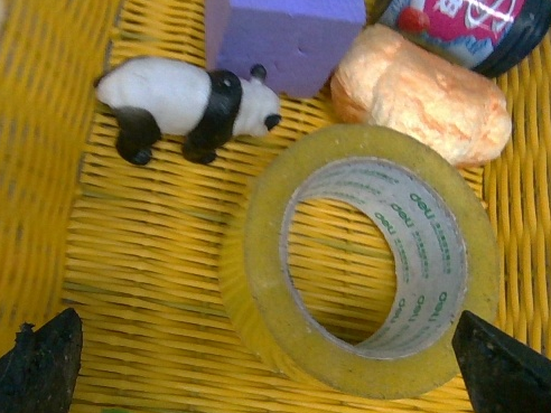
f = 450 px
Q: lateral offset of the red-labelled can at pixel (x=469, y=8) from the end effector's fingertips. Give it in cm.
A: Right: 11.5 centimeters.
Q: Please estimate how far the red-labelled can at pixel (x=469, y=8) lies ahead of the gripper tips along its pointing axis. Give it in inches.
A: 6.8 inches.
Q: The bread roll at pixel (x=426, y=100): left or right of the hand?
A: Right.
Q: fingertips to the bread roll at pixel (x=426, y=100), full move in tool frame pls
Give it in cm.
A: Right: 8.0 centimeters, up: 2.4 centimeters, forward: 12.3 centimeters.
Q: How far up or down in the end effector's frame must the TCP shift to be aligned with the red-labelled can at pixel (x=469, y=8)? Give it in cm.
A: Up: 5.9 centimeters.
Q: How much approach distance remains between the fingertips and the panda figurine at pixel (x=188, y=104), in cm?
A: 10.7 centimeters.
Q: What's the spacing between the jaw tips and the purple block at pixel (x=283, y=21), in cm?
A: 13.4 centimeters.
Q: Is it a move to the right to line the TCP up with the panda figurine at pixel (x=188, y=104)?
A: No.
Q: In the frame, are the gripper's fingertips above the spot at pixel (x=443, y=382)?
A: Yes.
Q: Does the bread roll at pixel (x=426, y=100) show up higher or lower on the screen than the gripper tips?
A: Higher.
